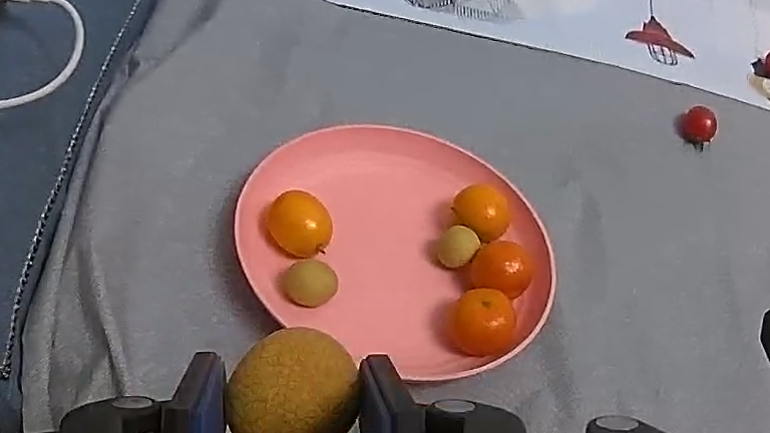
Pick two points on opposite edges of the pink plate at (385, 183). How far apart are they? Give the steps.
True span ≈ 20.0 cm
Edge pixels: (247, 181), (547, 315)
Apparent span = √((547 - 247)² + (315 - 181)²) = 329 px
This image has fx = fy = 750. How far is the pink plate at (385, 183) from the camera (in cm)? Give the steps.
Depth = focal length · true span / apparent span = 750 · 20.0 / 329 = 45.6 cm
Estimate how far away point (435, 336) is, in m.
0.42
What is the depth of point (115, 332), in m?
0.38
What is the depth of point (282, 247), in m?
0.44
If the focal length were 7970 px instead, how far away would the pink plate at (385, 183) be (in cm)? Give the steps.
Depth = focal length · true span / apparent span = 7970 · 20.0 / 329 = 484.5 cm
